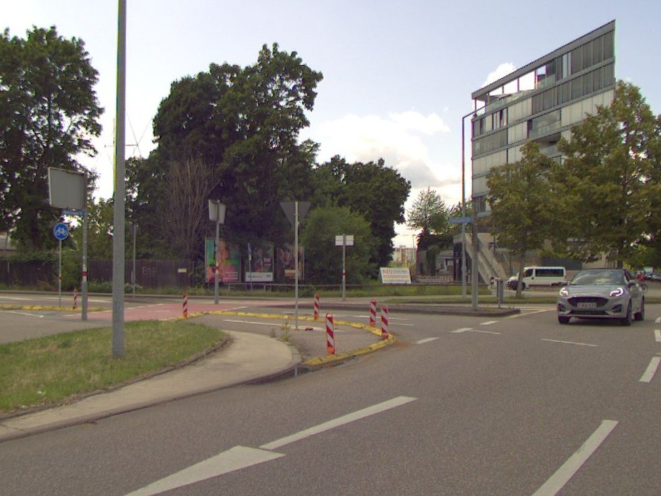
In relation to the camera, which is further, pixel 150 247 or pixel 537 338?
pixel 150 247

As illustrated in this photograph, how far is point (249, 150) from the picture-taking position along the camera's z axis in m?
40.1

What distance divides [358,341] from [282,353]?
108 inches

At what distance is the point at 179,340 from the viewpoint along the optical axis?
42.1ft

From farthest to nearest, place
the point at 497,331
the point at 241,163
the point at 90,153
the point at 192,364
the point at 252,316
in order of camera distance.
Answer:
1. the point at 90,153
2. the point at 241,163
3. the point at 252,316
4. the point at 497,331
5. the point at 192,364

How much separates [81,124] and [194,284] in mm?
23874

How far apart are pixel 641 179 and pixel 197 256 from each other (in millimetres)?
27555

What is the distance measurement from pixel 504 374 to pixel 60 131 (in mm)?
50897

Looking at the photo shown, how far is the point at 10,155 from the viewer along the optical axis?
51482 mm

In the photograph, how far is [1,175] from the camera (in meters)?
52.3

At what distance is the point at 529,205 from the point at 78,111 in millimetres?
34915

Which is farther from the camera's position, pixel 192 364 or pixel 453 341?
pixel 453 341

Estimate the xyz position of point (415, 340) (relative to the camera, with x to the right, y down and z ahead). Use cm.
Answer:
(175, 190, 1477)

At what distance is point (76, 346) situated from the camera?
1221 cm

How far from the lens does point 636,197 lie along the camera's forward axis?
137 ft

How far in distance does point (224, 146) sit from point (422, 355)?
111ft

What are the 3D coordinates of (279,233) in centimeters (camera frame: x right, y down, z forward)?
(-362, -94, 4617)

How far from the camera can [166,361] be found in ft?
32.5

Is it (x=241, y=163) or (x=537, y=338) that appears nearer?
(x=537, y=338)

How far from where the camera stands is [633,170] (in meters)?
43.2

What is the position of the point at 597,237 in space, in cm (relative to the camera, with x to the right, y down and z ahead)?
(1593, -57, 4346)

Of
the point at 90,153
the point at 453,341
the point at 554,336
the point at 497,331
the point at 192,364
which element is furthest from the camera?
the point at 90,153

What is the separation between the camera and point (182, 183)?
40500 mm
